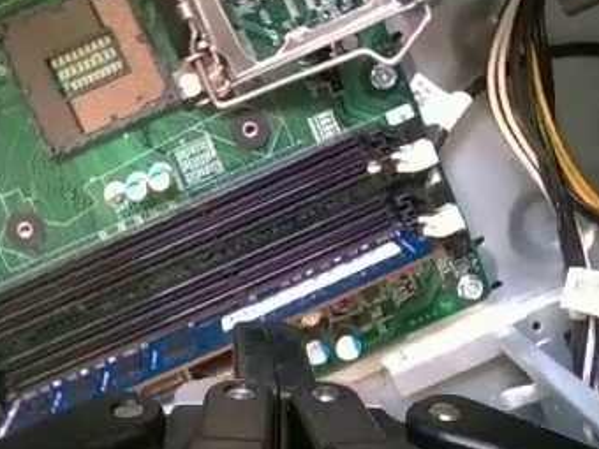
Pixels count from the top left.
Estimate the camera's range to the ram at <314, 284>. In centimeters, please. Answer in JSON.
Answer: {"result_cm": 19.2}
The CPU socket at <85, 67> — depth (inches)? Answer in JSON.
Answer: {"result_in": 8.1}
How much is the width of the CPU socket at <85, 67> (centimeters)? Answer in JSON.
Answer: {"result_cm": 3.9}
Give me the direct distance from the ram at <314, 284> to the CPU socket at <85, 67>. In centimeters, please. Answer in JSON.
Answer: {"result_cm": 9.1}
